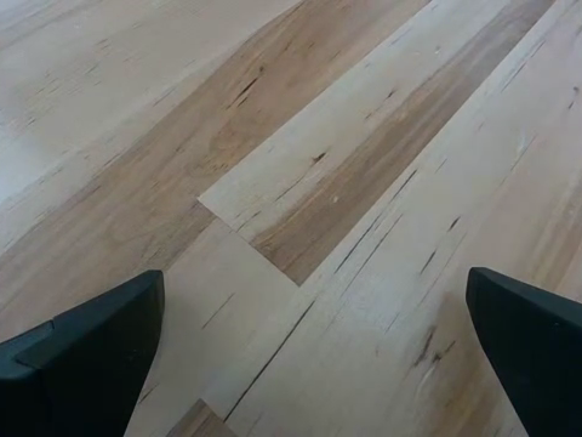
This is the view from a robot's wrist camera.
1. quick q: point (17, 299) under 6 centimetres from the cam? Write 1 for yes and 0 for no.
0
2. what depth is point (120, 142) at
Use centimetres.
The depth is 13.9 centimetres.
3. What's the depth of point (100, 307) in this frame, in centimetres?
8.0 centimetres from the camera.
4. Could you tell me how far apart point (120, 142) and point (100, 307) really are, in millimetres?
Roughly 77 millimetres.
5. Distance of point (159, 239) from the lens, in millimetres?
Its depth is about 122 millimetres.
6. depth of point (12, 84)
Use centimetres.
I'd estimate 14.9 centimetres.
